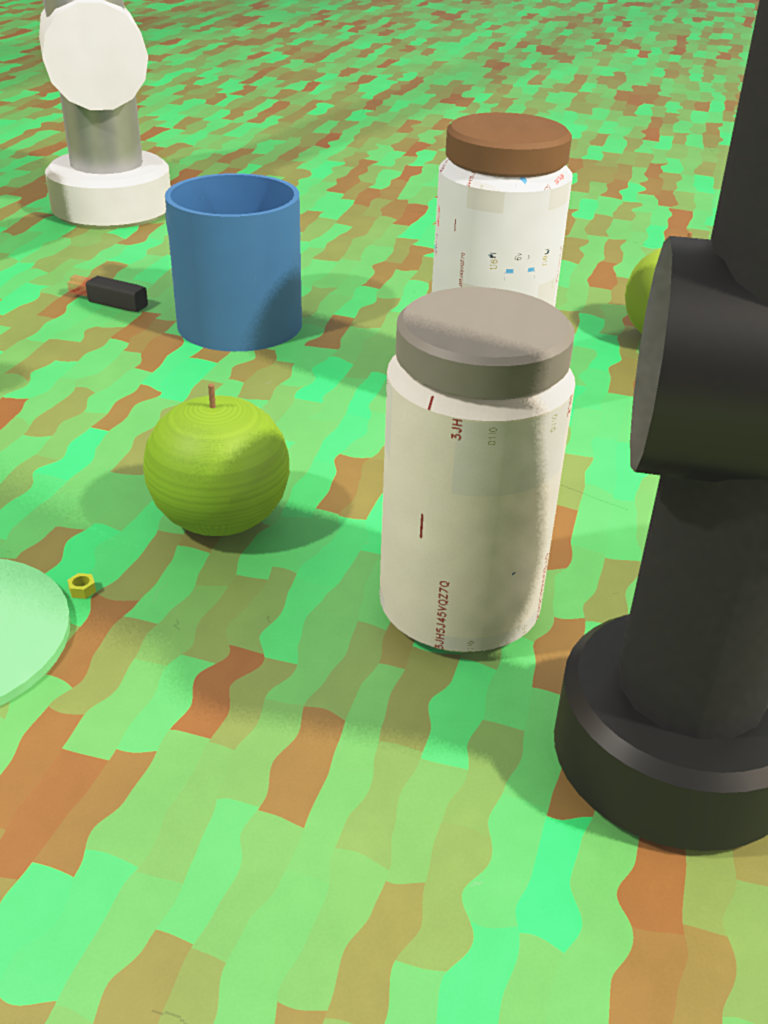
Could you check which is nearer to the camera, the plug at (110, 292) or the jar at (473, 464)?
The jar.

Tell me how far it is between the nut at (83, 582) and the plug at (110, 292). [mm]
273 mm.

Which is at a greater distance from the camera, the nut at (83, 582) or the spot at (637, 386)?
The nut at (83, 582).

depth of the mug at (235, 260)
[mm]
557 mm.

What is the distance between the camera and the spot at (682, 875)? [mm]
309 mm.

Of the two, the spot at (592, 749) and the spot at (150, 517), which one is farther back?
The spot at (150, 517).

